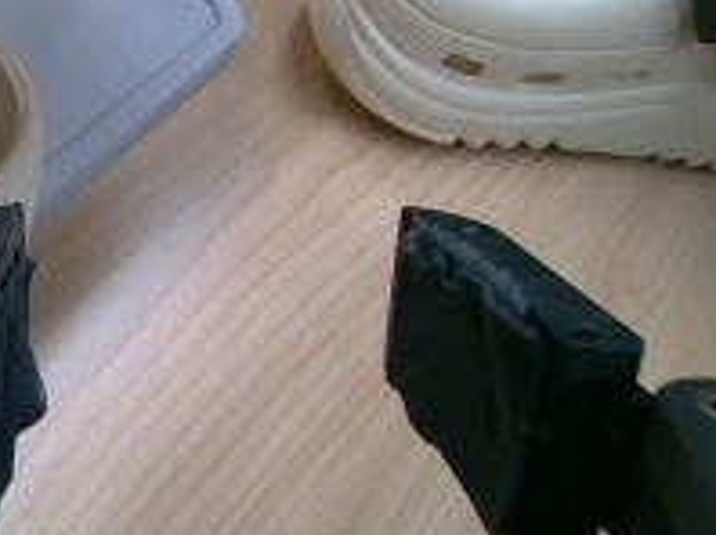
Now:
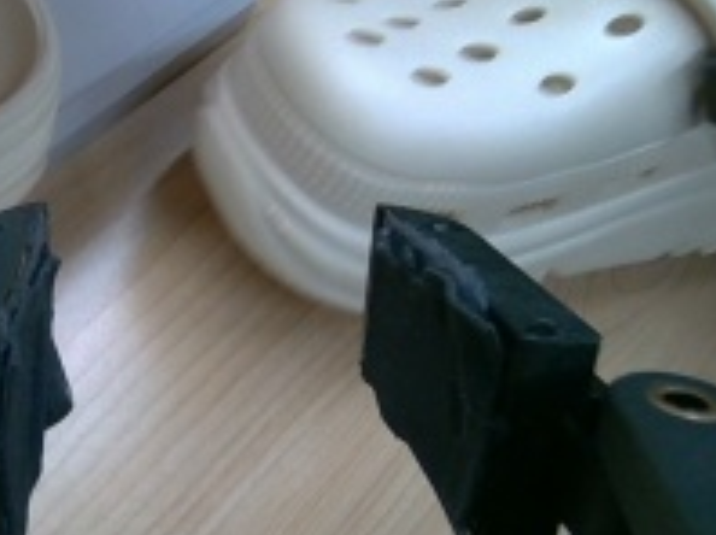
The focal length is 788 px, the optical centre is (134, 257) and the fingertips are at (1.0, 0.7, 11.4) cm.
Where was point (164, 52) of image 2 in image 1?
[149, 95]
